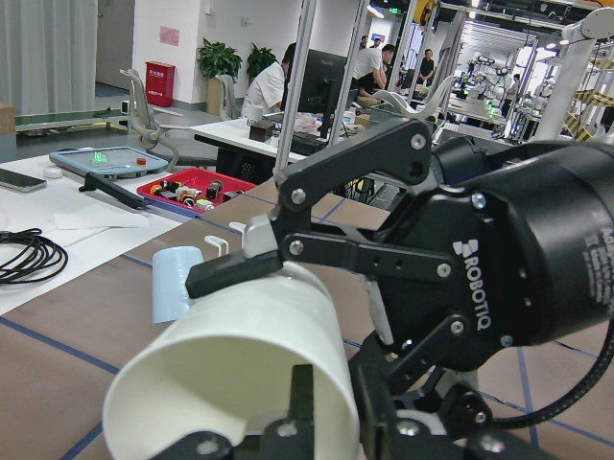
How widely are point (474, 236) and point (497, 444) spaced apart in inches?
3.48

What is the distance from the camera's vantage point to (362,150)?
161 mm

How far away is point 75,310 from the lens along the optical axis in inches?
25.04

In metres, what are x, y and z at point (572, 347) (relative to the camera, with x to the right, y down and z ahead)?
(0.491, 0.216, 0.829)

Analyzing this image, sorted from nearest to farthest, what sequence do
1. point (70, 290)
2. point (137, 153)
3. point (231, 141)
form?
point (70, 290)
point (137, 153)
point (231, 141)

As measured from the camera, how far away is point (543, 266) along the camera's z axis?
6.15 inches

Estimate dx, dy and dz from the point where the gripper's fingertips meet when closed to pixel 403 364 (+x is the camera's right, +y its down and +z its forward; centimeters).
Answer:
(2.5, -0.4, 1.7)

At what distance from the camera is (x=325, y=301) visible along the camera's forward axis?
0.618ft

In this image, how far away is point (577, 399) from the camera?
20.8 cm

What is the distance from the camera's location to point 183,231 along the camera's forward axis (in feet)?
3.063

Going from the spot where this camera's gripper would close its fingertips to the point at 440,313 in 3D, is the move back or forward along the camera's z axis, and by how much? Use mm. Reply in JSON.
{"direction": "forward", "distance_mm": 20}

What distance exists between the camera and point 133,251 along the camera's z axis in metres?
0.817

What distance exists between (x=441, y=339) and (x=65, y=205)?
3.720 feet

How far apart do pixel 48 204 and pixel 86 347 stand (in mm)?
654

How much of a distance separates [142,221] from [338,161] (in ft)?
3.400

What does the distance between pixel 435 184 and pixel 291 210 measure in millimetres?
58

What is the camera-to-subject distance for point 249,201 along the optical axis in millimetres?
1175

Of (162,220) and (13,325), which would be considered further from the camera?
(162,220)

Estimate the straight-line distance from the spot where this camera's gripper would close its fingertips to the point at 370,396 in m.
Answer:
0.027

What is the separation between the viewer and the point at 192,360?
0.591 ft

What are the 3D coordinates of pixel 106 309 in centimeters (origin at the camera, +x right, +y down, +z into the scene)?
(-29.7, 11.3, 65.3)

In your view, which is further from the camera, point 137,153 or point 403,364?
point 137,153

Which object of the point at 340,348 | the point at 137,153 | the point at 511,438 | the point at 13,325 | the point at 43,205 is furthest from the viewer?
the point at 137,153

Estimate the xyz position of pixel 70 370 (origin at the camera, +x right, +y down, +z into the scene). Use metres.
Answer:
(-0.287, 0.167, 0.534)

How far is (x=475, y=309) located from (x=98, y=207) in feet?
3.700

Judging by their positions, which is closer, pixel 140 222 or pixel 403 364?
pixel 403 364

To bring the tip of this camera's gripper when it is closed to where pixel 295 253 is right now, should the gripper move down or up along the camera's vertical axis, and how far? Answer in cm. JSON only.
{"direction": "up", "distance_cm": 4.9}
